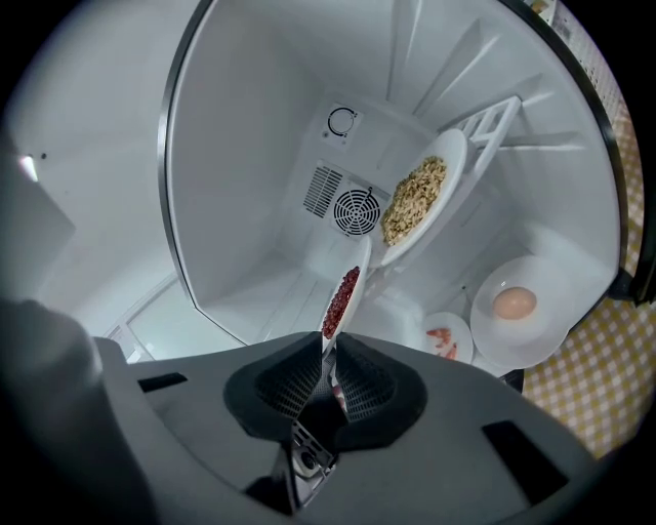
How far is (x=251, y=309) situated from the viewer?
232 millimetres

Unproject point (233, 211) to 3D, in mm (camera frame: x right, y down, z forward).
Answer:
(-120, -58, 167)

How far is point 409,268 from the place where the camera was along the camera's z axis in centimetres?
28.7

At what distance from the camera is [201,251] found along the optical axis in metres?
0.149

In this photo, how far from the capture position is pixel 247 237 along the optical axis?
22.6 cm

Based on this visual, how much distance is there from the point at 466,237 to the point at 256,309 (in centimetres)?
38.7

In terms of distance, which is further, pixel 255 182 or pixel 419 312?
pixel 419 312

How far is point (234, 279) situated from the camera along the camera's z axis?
0.778 ft

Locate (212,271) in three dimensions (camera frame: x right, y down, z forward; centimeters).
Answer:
(-16.3, 1.7, 18.3)

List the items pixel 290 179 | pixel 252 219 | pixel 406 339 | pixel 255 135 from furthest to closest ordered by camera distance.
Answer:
pixel 406 339 → pixel 290 179 → pixel 252 219 → pixel 255 135

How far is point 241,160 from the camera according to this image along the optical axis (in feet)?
0.435

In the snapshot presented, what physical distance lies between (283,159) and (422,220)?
20.8 centimetres

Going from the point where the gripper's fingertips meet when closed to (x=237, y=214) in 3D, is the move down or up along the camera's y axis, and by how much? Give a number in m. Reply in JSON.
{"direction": "up", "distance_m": 0.110}

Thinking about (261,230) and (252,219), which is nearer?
(252,219)

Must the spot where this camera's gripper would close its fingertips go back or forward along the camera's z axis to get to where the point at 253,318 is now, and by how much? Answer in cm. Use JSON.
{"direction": "forward", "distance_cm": 11.7}

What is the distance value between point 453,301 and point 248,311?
1.199ft

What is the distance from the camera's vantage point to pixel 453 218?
21.8 cm

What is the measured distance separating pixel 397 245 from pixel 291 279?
0.248 metres

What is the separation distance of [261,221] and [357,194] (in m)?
0.165

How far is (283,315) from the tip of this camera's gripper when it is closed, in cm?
16.9

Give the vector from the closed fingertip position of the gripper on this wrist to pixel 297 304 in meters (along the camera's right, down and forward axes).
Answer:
(-0.055, 0.032, 0.174)

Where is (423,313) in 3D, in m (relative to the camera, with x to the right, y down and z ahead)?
(0.201, 0.117, 0.295)

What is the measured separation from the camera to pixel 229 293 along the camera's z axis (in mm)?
227

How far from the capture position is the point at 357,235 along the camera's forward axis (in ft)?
0.916

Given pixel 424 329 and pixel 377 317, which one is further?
pixel 377 317

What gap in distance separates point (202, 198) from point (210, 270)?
105 millimetres

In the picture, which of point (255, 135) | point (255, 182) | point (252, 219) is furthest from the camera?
point (252, 219)
